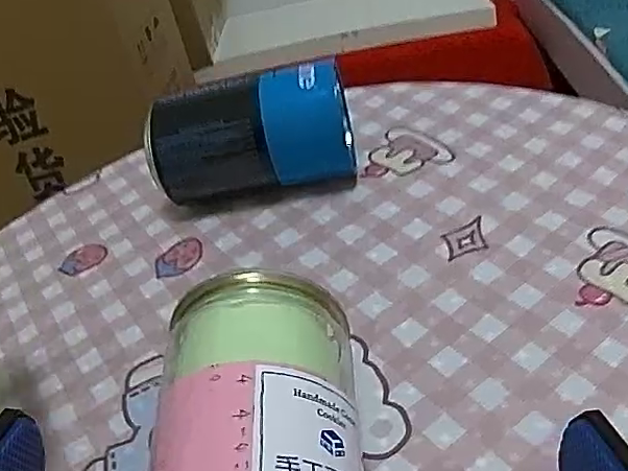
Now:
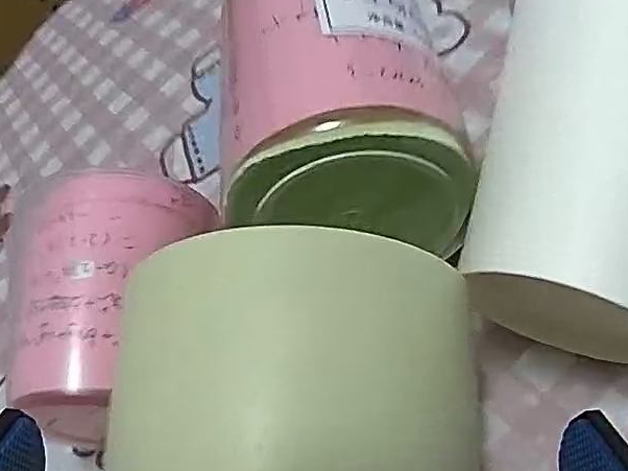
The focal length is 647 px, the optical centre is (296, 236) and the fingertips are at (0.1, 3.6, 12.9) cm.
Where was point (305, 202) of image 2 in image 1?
out of view
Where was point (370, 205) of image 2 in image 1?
out of view
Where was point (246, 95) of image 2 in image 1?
out of view
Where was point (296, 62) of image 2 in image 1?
out of view
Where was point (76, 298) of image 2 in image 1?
out of view
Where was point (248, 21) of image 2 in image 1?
[181, 459]
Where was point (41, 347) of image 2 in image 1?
out of view
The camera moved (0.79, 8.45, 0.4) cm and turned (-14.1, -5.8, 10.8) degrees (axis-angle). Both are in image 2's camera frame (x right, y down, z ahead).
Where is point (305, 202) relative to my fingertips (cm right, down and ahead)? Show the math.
Same point in image 1: out of view, so can't triangulate
Depth by eye ≈ 15.5 cm
Right of the camera = (x − centre x) × depth ÷ focal length = (305 − 296) × 15.5 ÷ 647 = 0.2 cm
Down from the camera = (y − centre y) × depth ÷ focal length = (202 − 236) × 15.5 ÷ 647 = -0.8 cm
From the fingertips = (right, down, depth) − fingertips = (0.2, -0.8, 15.5) − (0.1, 3.6, 12.9) = (0.1, -4.4, 2.6) cm
Between the fingers? no
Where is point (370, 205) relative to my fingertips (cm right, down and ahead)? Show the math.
Same point in image 1: out of view, so can't triangulate
Depth by eye ≈ 15.8 cm
Right of the camera = (x − centre x) × depth ÷ focal length = (370 − 296) × 15.8 ÷ 647 = 1.8 cm
Down from the camera = (y − centre y) × depth ÷ focal length = (205 − 236) × 15.8 ÷ 647 = -0.8 cm
From the fingertips = (right, down, depth) − fingertips = (1.8, -0.8, 15.8) − (0.1, 3.6, 12.9) = (1.7, -4.4, 2.9) cm
Between the fingers? no
